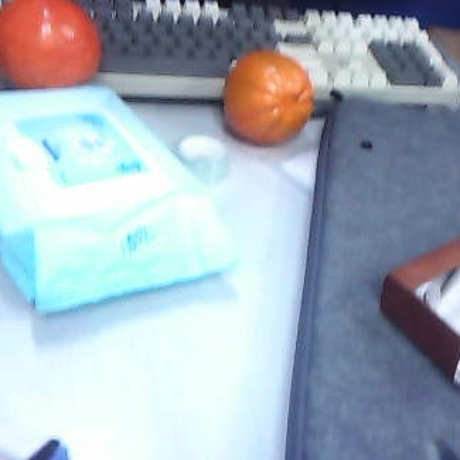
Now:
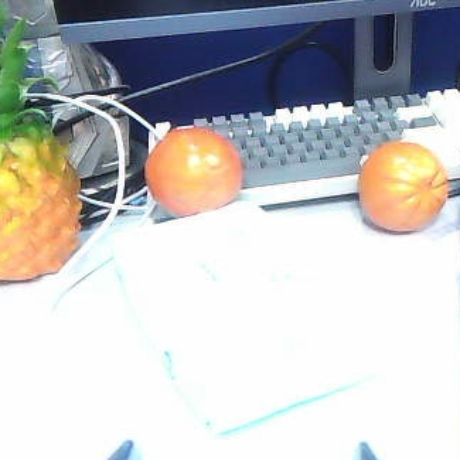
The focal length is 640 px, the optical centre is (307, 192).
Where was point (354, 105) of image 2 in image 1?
[230, 8]
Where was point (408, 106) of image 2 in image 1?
[285, 20]
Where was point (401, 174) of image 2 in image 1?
[269, 85]
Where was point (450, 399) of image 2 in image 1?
[285, 301]
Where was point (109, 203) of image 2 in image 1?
out of view
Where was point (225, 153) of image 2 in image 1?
[84, 29]
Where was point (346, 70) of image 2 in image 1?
out of view
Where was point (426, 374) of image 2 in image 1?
[266, 276]
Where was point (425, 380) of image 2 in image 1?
[264, 281]
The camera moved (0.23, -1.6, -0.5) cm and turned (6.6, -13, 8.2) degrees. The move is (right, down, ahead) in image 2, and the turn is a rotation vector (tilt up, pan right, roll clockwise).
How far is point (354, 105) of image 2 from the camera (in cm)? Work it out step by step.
Same point in image 1: (230, 8)
Lens distortion: small
Without the rotation = (230, 8) rotated by (-6.6, 13, -8.2) degrees = (356, 89)
Disparity in y = 89 - 105 = -16 px
Pixels from centre = 89 - 192 = -103 px
Depth = (focal length * move down - pixels from centre * move ahead) / disparity = (640 * (-1.6) - (-103) * (-0.5)) / (-16) = (-1024 - 51.5) / (-16) = -1075.5 / (-16) = 67.2 cm
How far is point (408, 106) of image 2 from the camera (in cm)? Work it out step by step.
Same point in image 1: (285, 20)
Lens distortion: small
Without the rotation = (285, 20) rotated by (-6.6, 13, -8.2) degrees = (411, 90)
Disparity in y = 90 - 106 = -16 px
Pixels from centre = 90 - 192 = -102 px
Depth = (focal length * move down - pixels from centre * move ahead) / disparity = (640 * (-1.6) - (-102) * (-0.5)) / (-16) = (-1024 - 51) / (-16) = -1075 / (-16) = 67.2 cm
